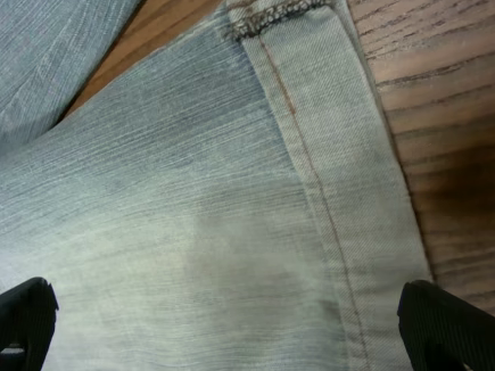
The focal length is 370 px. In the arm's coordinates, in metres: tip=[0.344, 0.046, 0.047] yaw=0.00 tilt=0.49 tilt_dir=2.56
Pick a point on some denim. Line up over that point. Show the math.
Denim: pixel (203, 207)
Spot straight below the gripper: (286, 230)
Gap right in the picture ≈ -0.038 m
Gap up in the picture ≈ 0.005 m
Picture right, in the arm's axes = (cos(yaw), sin(yaw)) = (cos(0.00), sin(0.00)) = (1.000, 0.000)
Picture up, in the arm's axes = (-sin(yaw), cos(yaw)) = (0.000, 1.000)
Move = gap right * picture right + gap up * picture up = -0.038 * (1.000, 0.000) + 0.005 * (0.000, 1.000) = (-0.038, 0.005) m
Target = tip + move = (0.344, 0.046) + (-0.038, 0.005) = (0.306, 0.051) m
Distance to move = sqrt((-0.038)^2 + 0.005^2) = 0.038 m
Lined up before moving (within 0.02 m)? 0.038 >= 0.02, so no
